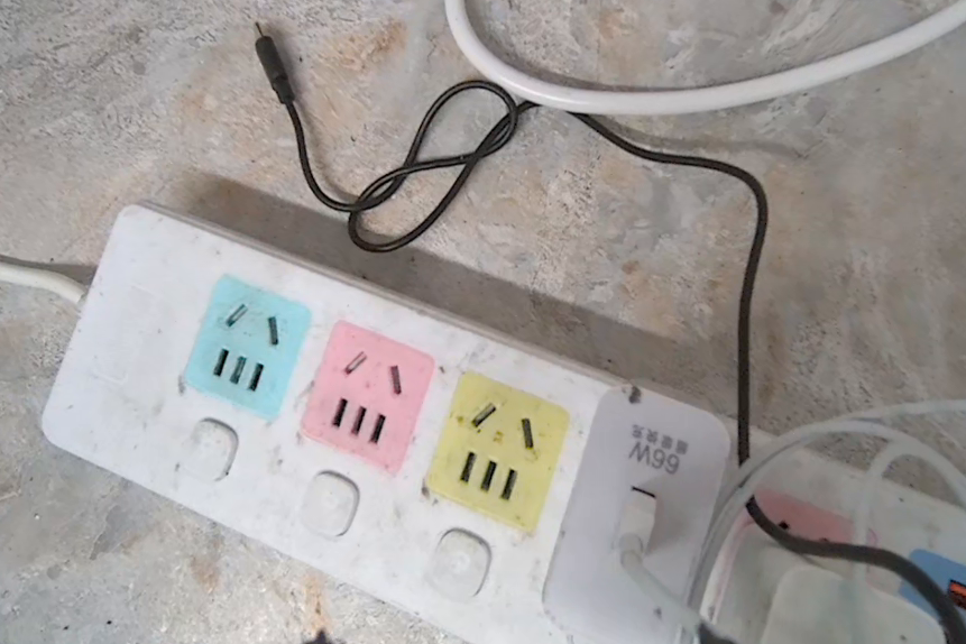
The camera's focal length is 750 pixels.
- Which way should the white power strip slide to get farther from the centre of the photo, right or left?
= left
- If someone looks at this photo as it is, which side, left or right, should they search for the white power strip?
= left
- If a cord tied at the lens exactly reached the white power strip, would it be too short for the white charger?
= no
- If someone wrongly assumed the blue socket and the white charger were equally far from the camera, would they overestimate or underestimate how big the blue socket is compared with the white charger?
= underestimate
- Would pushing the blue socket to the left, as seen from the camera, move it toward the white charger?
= no
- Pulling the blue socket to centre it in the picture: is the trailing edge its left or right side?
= left
